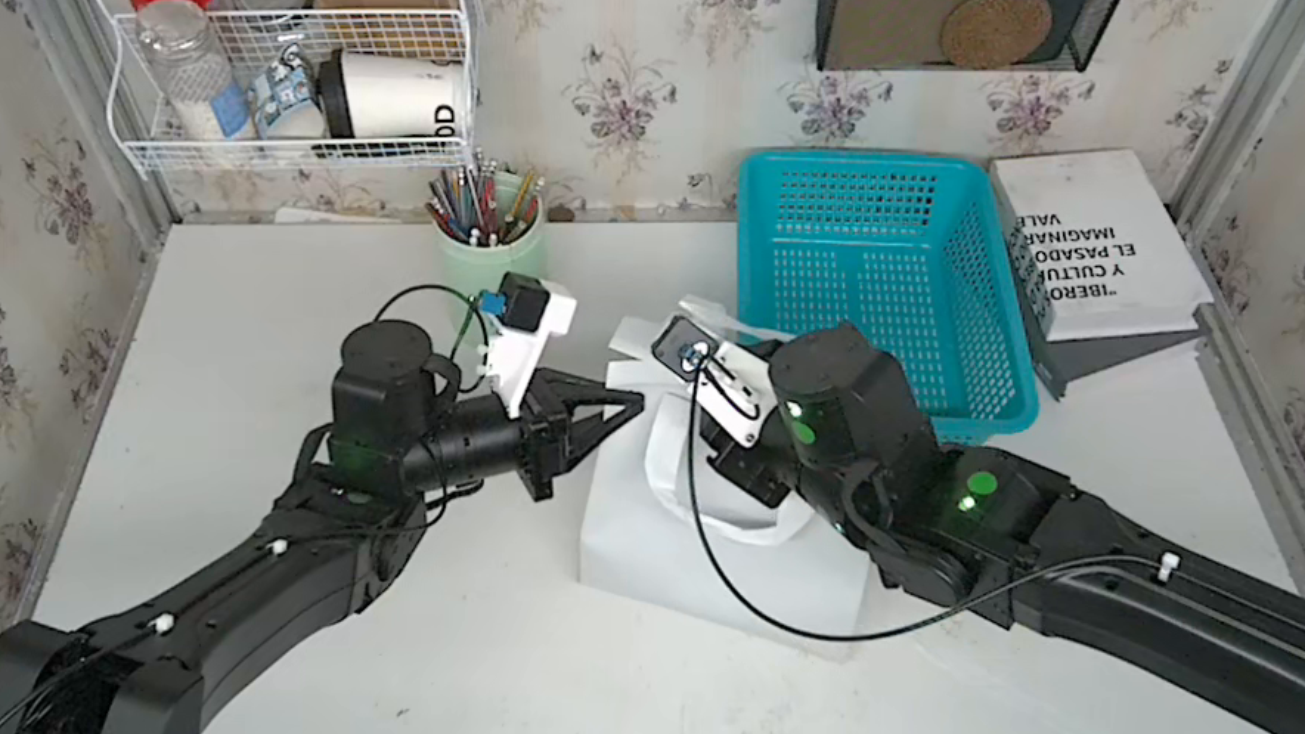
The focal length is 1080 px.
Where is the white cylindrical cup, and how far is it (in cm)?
(359, 96), 95.9 cm
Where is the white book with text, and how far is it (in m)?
(1106, 253), 1.082 m
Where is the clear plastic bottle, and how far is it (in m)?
(188, 74), 0.935 m
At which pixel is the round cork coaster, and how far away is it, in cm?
(982, 28), 99.3 cm
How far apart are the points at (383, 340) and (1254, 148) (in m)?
0.97
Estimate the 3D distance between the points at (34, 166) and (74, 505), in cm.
32.5
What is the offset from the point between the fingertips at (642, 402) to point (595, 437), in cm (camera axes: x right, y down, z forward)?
-3.4, 2.4, -1.7
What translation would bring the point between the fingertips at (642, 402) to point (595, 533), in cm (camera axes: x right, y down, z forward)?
-3.8, 11.0, 6.4
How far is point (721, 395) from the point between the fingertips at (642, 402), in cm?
17.3
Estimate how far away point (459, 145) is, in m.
0.96
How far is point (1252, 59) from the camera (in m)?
1.12
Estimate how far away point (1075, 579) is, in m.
0.51
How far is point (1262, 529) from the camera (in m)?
0.98
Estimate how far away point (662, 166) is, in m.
1.22
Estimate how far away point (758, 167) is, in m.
1.15
